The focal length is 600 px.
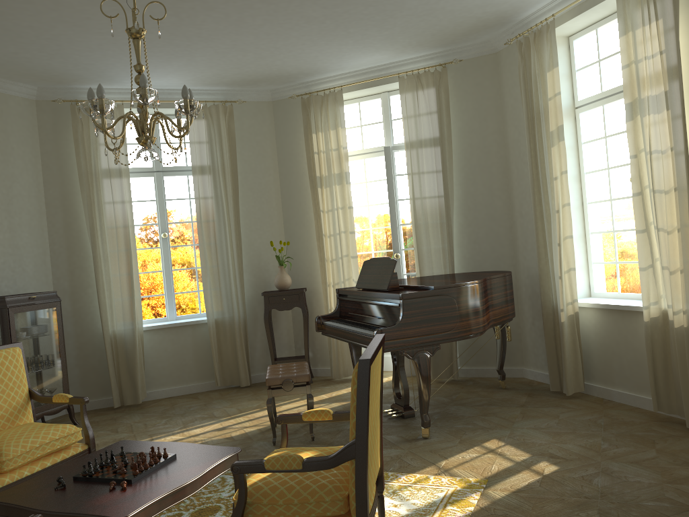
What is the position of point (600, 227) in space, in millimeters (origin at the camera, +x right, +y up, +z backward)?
(2421, 296, -5643)

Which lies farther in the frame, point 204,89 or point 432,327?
point 204,89

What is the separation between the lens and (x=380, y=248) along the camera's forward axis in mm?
7368

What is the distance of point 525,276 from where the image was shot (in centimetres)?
625

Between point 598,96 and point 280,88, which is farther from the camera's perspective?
point 280,88

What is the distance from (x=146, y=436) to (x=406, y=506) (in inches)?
116

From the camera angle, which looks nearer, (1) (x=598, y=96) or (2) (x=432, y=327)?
(2) (x=432, y=327)

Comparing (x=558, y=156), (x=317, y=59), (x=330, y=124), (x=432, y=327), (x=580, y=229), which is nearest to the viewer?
(x=432, y=327)

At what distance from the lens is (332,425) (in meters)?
5.25

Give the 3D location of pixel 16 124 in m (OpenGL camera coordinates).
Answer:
(-3.50, 1.42, -6.36)

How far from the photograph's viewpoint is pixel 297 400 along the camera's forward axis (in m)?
6.28

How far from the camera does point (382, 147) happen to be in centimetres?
728

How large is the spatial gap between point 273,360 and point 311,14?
3875 millimetres

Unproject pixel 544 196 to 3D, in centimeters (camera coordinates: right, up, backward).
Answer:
(188, 59, -562)

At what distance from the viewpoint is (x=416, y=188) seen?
658 cm

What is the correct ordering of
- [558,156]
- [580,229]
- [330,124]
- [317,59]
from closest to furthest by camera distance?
[558,156] → [580,229] → [317,59] → [330,124]

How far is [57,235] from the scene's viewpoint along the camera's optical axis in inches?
262

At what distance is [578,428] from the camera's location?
459 centimetres

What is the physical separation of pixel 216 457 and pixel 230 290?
13.3ft

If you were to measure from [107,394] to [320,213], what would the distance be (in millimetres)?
3214

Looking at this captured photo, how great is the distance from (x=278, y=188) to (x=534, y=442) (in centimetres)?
447

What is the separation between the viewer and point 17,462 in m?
3.45

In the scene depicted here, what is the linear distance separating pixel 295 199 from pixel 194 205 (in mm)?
1270
